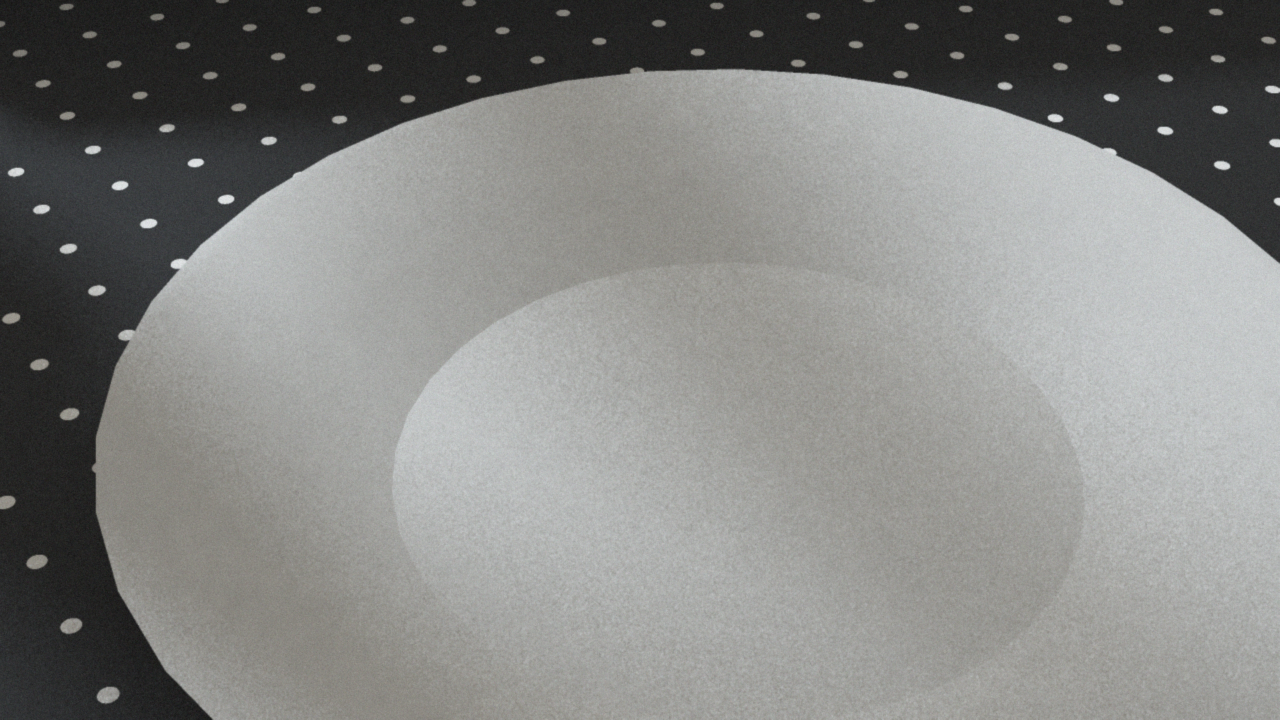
What's the range from the camera to the surface at (x=455, y=333) (inches)? Reply in plain English. About 10.7 inches from the camera.
What is the depth value of the plate near (x=708, y=422) (inches)? Reply in plain English. It's roughly 10.1 inches from the lens.
What is the depth value of the surface at (x=1051, y=111) (inches)? Reply in plain English. I'd say 13.0 inches.
Checking: how far is the plate near (x=708, y=422) from the surface at (x=1051, y=111) (inches)? Reply in plain English. Approximately 4.4 inches.
